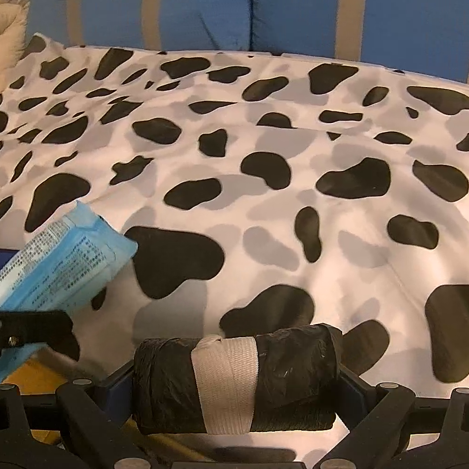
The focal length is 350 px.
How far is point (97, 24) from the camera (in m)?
0.566
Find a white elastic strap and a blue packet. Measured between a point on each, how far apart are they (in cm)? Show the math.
White elastic strap: at (227, 366), depth ~ 11.9 cm
Blue packet: at (71, 260), depth ~ 18.6 cm
Gap across the image ~ 10.1 cm
Depth gap = 18.6 - 11.9 = 6.7 cm
Total distance = sqrt(gap across the image**2 + depth gap**2) = sqrt(10.1**2 + 6.7**2) = 12.1 cm
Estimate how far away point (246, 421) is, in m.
0.116
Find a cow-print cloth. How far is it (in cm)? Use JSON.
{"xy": [414, 214], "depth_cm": 30.0}
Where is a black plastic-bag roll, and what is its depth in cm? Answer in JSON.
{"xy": [299, 362], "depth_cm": 11.9}
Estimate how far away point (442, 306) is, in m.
0.244
